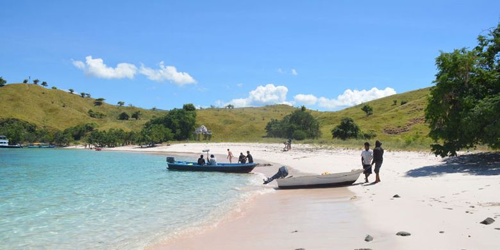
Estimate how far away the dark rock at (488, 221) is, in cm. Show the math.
Opposite edges: (479, 223), (494, 220)
True size ≈ 30.9 cm
Size in the image = sqrt((494 - 479)^2 + (223 - 220)^2) = 15 px
Focal length ≈ 340 px
Depth = focal length * true size / size in the image = 340 * 30.9 / 15 = 700.4 cm
